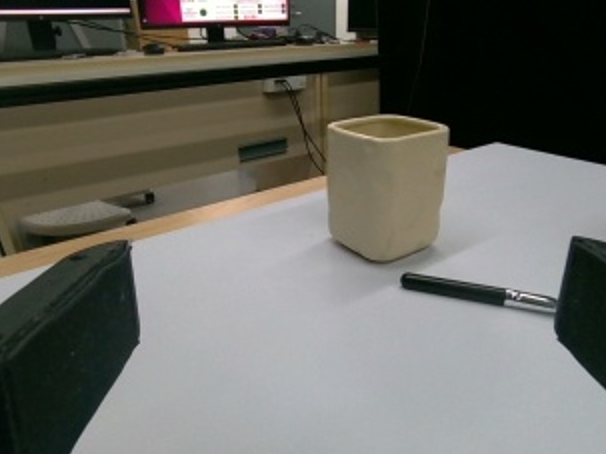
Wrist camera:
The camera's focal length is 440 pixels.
Query: Estimate how far from the lens the cup at [387, 187] is. In cm, please. Tell me briefly.
Result: Approximately 33.2 cm.
Query: Estimate how far from the lens the brush at [477, 291] is. In cm, please. Tell me briefly.
Result: Approximately 31.2 cm.
Query: Estimate how far from the lens pixel [569, 395] is. In cm, please. Tell me briefly.
Result: Approximately 23.2 cm.
